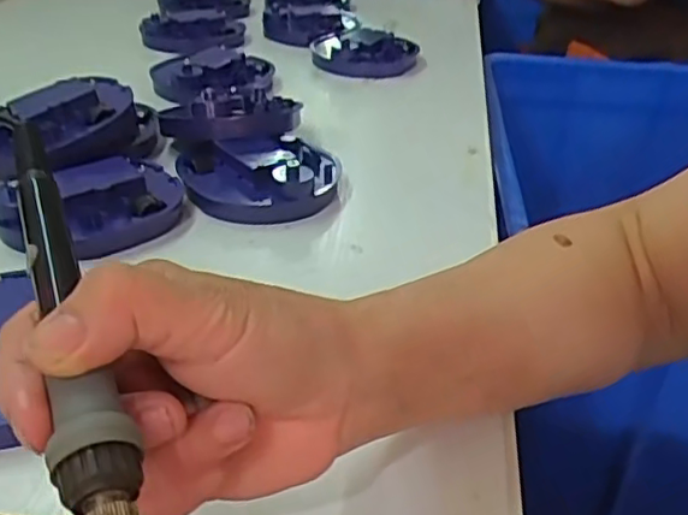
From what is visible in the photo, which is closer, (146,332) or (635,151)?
(146,332)

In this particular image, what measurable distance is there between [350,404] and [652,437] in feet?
1.332

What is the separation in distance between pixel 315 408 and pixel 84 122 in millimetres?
328

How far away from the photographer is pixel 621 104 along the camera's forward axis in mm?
891

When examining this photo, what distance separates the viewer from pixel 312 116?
595 millimetres

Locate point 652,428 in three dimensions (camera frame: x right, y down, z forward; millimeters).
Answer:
(233, 130, 553)

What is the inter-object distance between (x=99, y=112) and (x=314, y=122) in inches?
7.06

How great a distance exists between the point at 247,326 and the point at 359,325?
0.153 ft

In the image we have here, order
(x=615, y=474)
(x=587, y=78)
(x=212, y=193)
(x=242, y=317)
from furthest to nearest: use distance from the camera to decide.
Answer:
(x=587, y=78) > (x=615, y=474) > (x=212, y=193) > (x=242, y=317)

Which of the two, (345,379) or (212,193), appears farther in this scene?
(212,193)

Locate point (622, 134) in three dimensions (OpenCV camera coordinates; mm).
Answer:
(345, -153, 905)

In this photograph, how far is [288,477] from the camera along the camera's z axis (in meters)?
0.236

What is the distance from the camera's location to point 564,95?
2.819ft

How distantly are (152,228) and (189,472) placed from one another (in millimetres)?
248

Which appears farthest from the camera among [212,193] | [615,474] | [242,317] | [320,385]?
[615,474]

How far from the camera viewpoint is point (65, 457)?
0.570 feet

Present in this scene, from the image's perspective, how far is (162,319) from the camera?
0.196 meters

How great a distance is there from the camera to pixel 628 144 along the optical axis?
0.915 m

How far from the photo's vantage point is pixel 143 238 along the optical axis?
43.2 cm

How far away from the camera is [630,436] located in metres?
0.557

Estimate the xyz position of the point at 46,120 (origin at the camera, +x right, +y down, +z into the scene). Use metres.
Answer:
(-0.191, -0.087, 0.468)

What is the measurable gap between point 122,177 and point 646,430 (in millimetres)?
420

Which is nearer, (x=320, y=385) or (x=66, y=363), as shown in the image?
(x=66, y=363)
